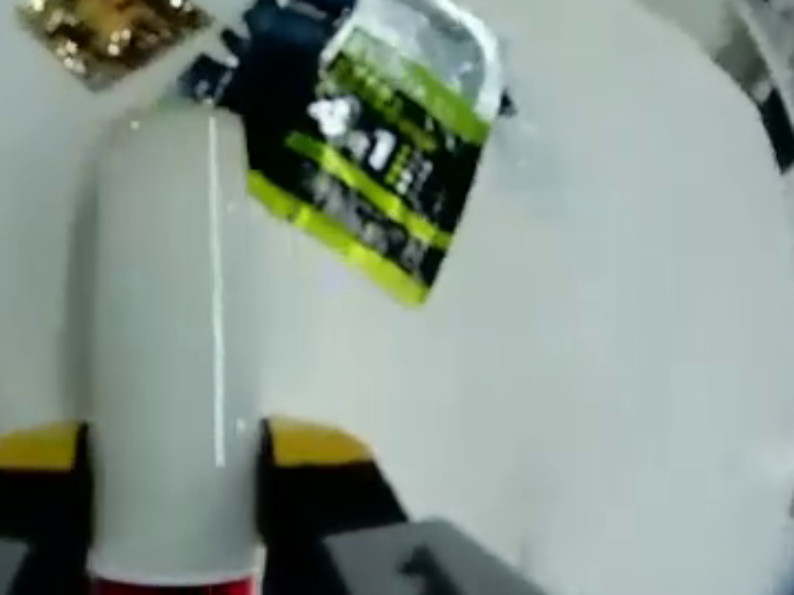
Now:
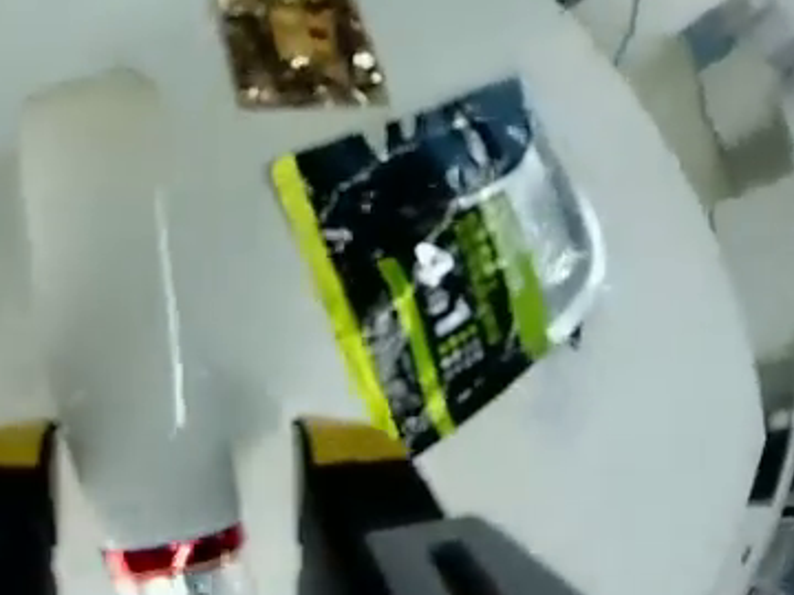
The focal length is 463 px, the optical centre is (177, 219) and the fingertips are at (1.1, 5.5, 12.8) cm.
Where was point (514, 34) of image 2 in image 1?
out of view
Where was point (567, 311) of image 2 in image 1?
[484, 90]
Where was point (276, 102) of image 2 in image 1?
[119, 72]
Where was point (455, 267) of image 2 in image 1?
[353, 108]
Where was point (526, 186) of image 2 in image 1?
[375, 15]
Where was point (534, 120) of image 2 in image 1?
out of view
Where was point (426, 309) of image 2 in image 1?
[353, 154]
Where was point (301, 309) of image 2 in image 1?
[248, 219]
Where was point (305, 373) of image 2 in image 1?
[271, 273]
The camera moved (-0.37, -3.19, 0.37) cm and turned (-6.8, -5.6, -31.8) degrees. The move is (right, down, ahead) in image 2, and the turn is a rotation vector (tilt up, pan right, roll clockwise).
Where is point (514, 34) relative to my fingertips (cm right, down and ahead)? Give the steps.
Match in image 1: out of view, so can't triangulate
Depth by eye ≈ 18.4 cm
Right of the camera ≈ 18.1 cm
Down from the camera ≈ -9.9 cm
Offset = (right, down, depth) - fingertips = (18.1, -9.9, 18.4) - (1.1, 5.5, 12.8) = (17.0, -15.4, 5.6) cm
If I closed now, would that point be between the fingertips? no
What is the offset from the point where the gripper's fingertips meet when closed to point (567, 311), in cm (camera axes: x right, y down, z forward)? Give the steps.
Match in image 1: (484, 90)
Lens distortion: too large to triangulate
Depth by eye ≈ 14.7 cm
Right of the camera ≈ 17.3 cm
Down from the camera ≈ 4.1 cm
Offset = (right, down, depth) - fingertips = (17.3, 4.1, 14.7) - (1.1, 5.5, 12.8) = (16.2, -1.4, 1.9) cm
If I closed now, would that point be between the fingertips? no
